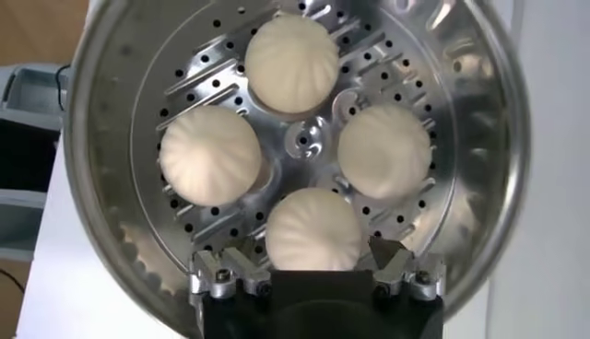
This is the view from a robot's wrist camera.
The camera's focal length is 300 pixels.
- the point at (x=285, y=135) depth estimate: 10.2 inches
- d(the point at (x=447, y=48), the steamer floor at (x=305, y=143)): 5.5 inches
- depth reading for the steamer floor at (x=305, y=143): 10.3 inches
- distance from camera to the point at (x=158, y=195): 9.6 inches
